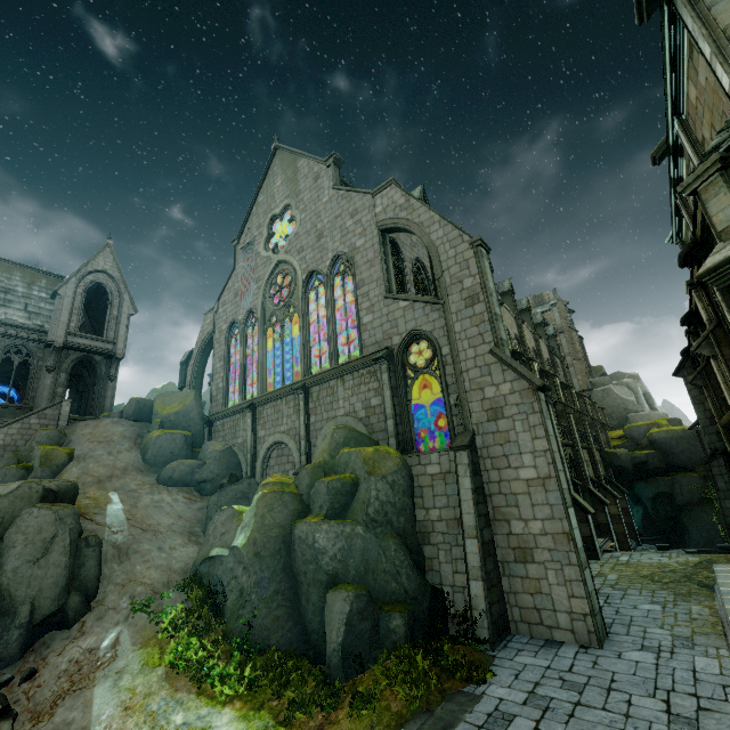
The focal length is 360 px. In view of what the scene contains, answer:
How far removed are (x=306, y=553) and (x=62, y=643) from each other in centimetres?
744

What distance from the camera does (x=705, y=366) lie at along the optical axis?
13.4 meters

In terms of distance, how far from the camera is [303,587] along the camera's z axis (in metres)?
11.7

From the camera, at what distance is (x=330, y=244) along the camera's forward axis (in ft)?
71.6

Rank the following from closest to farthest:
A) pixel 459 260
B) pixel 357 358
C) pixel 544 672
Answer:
1. pixel 544 672
2. pixel 459 260
3. pixel 357 358

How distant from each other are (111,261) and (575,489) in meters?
38.8

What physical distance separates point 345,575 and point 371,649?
1.96m

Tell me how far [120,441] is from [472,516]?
2074 cm

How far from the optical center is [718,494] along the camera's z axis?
643 inches

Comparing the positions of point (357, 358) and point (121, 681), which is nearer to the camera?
point (121, 681)

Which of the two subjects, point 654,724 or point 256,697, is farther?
point 256,697

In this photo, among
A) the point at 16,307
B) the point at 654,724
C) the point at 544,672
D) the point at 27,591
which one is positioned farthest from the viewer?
the point at 16,307

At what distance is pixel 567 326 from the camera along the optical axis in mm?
55156

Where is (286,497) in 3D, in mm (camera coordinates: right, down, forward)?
(-3042, 5174, 14211)

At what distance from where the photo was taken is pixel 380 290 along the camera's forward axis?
1841cm

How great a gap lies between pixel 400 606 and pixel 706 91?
15636 mm

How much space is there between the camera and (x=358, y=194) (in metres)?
21.0

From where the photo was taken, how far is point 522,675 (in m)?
9.05

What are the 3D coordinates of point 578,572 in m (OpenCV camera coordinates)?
(6.33, 6.13, 10.80)

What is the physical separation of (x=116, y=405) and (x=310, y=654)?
4190cm

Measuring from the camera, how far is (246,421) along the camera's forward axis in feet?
74.5

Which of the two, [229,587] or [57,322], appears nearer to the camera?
[229,587]

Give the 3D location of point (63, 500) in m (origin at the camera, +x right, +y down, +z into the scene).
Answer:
(-11.00, 4.93, 13.30)
